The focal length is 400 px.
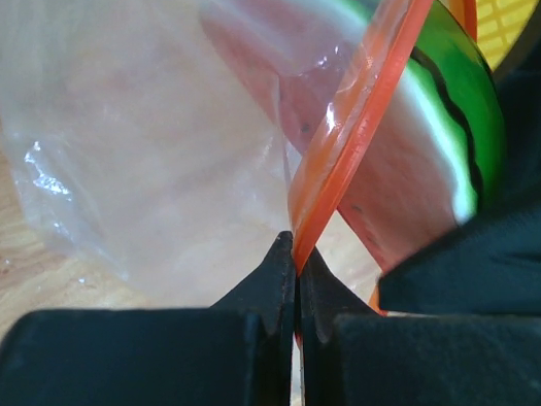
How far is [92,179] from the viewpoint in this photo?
1.021 ft

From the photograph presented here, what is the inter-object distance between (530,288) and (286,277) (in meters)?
0.070

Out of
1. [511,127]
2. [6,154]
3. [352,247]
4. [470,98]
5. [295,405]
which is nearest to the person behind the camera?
[295,405]

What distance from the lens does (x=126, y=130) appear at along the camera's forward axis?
1.034 feet

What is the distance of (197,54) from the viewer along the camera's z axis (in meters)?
0.324

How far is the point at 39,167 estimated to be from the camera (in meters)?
0.303

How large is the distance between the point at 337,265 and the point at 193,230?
0.130 m

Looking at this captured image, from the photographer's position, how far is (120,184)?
1.035ft

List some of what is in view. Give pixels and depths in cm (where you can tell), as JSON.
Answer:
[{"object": "slice", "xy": [416, 138], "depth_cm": 10.7}, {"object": "clear zip-top bag", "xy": [138, 130]}]

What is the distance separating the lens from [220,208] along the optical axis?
1.095 ft

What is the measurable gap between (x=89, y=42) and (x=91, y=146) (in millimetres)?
78

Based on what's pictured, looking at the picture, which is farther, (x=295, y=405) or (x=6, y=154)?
(x=6, y=154)

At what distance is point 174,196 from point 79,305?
0.107 metres

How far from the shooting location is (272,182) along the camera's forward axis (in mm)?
342

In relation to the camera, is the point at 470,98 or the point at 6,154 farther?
the point at 6,154

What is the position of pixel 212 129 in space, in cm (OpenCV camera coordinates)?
(-4.6, -6.0, 33.0)

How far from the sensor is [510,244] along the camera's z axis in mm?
103

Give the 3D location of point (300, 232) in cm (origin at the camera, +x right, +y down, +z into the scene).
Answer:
(0.9, 0.8, 11.5)
